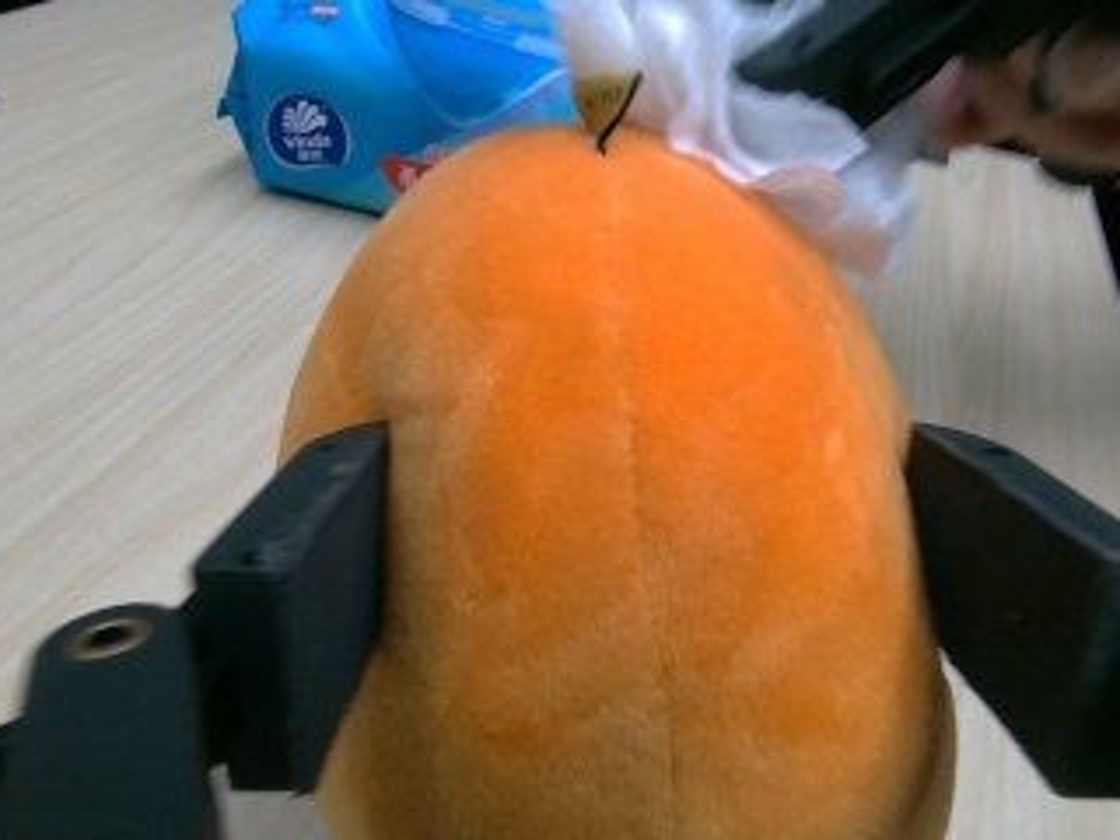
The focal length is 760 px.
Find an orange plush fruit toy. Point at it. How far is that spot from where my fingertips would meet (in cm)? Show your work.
Where the fingertips would meet: pixel (645, 471), depth: about 11.4 cm
Orange plush fruit toy: pixel (628, 488), depth: about 7.3 cm
Ahead = object depth - fingertip depth = 7.3 - 11.4 = -4.1 cm
Right of the fingertips: about -0.5 cm
Down from the fingertips: about -0.1 cm
Straight-line distance = sqrt(ahead^2 + right^2 + down^2) = sqrt((-4.1)^2 + (-0.5)^2 + (-0.1)^2) = 4.1 cm
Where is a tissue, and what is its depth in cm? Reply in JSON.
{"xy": [747, 106], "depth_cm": 12.0}
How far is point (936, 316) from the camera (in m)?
0.296
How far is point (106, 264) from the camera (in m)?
0.270
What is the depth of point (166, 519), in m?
0.194
